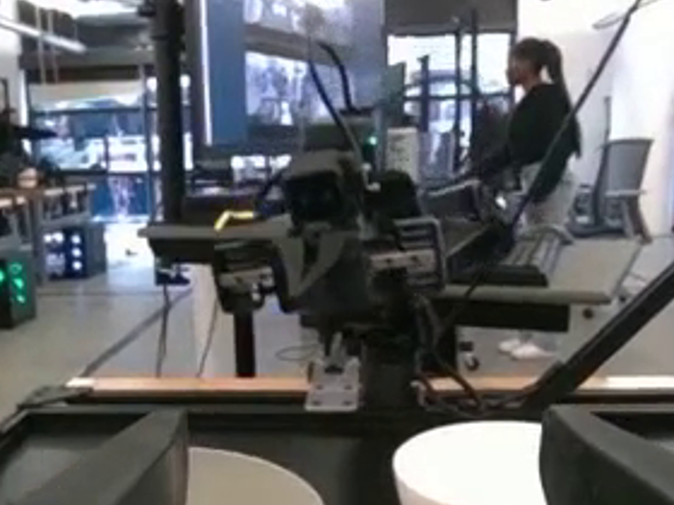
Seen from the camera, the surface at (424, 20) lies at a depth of 18 ft.
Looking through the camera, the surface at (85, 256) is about 20 ft away.
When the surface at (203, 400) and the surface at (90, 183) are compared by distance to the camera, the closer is the surface at (203, 400).
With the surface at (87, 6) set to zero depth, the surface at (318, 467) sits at -16 ft.
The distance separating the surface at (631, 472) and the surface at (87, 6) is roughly 20 ft.
